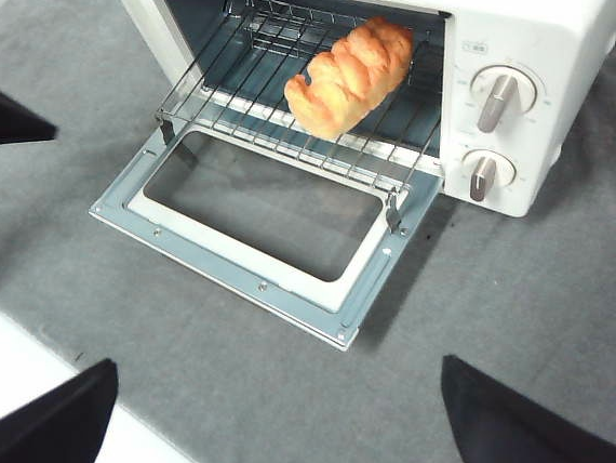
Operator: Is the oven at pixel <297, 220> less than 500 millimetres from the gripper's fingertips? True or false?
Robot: True.
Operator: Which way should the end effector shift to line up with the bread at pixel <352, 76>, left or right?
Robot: right
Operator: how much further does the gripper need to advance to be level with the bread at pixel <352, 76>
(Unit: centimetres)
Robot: 27.9
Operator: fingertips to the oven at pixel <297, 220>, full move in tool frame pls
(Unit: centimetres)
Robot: 1.8 right, 6.5 down, 34.4 forward
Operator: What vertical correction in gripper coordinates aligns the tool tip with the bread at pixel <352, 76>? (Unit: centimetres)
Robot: 6.5 up
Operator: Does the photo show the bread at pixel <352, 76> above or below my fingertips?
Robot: Above.
